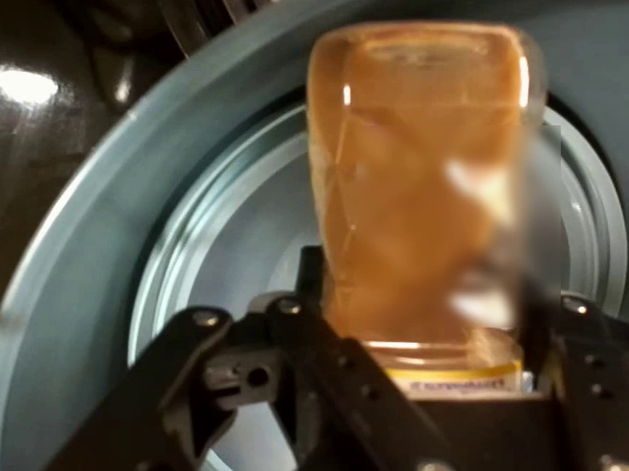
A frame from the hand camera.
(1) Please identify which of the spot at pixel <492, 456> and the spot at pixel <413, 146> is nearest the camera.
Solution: spot at pixel <492, 456>
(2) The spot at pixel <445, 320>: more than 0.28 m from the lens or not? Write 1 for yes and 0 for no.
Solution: 0
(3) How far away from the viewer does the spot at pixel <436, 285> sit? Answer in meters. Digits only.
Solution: 0.146
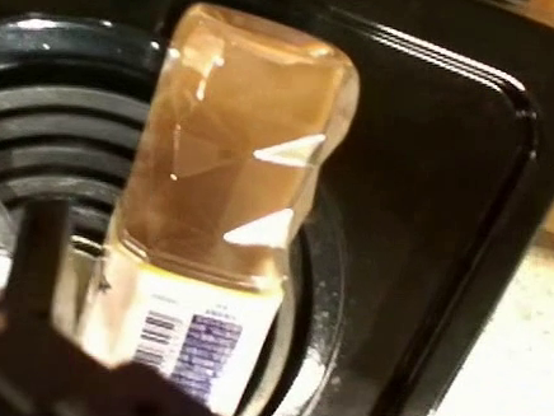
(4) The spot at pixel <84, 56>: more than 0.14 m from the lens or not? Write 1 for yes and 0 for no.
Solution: 1
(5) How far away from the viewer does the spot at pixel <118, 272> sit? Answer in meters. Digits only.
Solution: 0.314
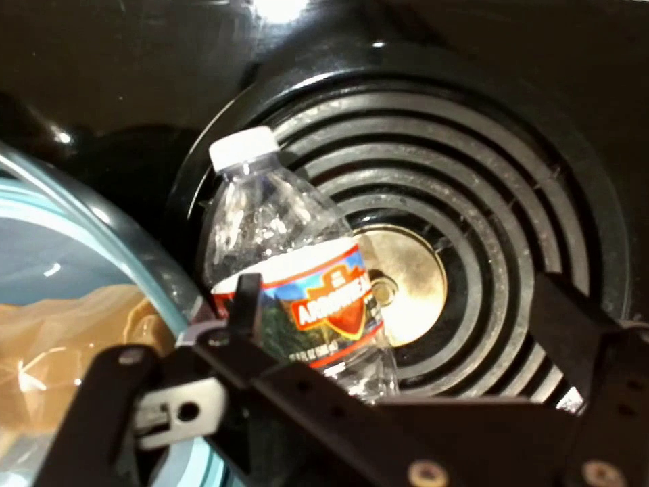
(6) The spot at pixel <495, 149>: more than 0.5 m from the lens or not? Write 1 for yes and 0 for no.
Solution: 0
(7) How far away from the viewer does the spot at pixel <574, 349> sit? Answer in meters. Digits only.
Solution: 0.138
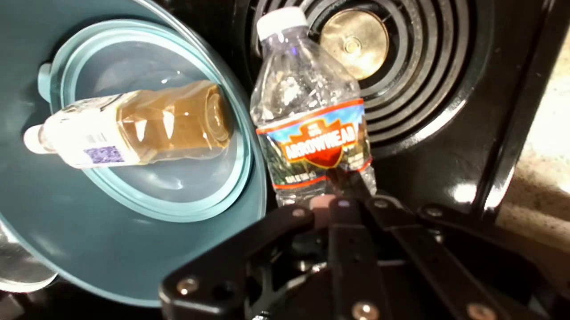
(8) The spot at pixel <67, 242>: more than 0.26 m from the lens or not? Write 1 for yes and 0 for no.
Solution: 1
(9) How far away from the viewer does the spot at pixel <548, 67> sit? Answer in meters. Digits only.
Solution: 0.286
